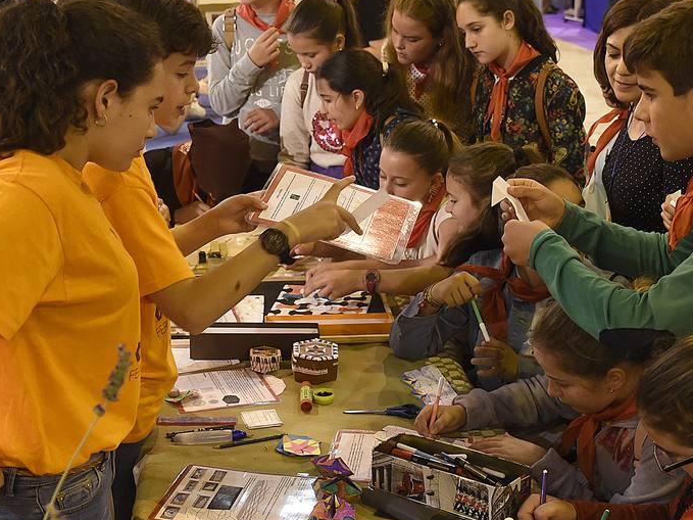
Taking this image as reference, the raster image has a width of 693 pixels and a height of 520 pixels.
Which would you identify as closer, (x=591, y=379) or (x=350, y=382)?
(x=591, y=379)

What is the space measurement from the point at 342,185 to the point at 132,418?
3.89ft

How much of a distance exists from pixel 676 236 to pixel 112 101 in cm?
109

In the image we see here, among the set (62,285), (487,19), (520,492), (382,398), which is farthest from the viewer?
(487,19)

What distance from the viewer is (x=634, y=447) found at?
205cm

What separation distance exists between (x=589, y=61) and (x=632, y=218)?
33.0 feet

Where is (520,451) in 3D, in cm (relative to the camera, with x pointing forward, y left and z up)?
(218, -37, -41)

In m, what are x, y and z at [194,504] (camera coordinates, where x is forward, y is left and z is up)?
(1.97, 0.30, -0.48)

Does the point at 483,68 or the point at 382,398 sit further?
the point at 483,68

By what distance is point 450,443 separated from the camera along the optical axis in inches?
77.8

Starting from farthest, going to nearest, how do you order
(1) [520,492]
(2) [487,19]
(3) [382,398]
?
(2) [487,19] → (3) [382,398] → (1) [520,492]

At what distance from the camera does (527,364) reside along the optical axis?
2.59m

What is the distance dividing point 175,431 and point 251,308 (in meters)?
0.65

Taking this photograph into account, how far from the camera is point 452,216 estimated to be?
9.72 feet

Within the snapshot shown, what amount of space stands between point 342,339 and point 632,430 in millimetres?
927

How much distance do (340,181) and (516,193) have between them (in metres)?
0.71

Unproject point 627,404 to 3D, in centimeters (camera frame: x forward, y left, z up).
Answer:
(212, -59, -30)

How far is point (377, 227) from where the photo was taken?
2.86 m

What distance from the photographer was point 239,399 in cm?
243

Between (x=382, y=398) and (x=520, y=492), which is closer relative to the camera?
(x=520, y=492)

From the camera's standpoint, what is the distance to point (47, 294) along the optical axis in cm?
153

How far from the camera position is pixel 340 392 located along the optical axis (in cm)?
249

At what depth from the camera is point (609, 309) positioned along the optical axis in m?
1.84
